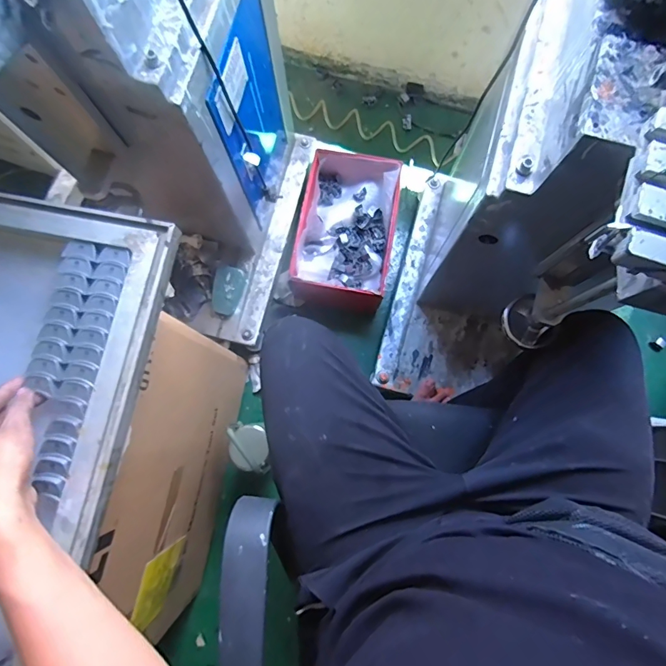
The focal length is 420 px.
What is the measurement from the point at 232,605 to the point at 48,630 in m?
0.167

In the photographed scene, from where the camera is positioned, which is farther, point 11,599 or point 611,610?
point 11,599

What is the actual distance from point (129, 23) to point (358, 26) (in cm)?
84.3

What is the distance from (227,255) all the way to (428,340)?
21.47 inches

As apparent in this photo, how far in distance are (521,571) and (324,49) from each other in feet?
4.474

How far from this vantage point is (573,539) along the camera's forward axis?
395 millimetres

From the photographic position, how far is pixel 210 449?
0.876 m

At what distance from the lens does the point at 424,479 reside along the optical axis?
1.740ft

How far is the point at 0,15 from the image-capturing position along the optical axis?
1.329 feet

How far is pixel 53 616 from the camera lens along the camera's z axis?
326mm

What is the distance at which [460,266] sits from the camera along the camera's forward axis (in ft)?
3.210

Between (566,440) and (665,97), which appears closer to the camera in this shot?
(665,97)

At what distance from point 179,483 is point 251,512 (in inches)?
11.55

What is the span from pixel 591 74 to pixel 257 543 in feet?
1.947

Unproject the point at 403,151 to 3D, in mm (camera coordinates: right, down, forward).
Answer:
(208, -538, 1231)

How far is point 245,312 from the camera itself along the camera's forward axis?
1064 millimetres

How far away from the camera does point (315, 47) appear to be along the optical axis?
1.218 m

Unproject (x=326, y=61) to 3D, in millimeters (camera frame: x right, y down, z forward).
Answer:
(-20, -809, 1252)

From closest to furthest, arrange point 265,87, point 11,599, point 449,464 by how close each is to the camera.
point 11,599
point 449,464
point 265,87

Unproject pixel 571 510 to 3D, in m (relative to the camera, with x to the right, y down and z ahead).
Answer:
(0.260, 0.194, 0.443)

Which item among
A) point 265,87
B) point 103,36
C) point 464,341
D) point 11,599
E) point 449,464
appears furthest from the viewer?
point 464,341

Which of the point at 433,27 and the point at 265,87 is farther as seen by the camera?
the point at 433,27

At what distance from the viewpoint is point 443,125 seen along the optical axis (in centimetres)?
126.9
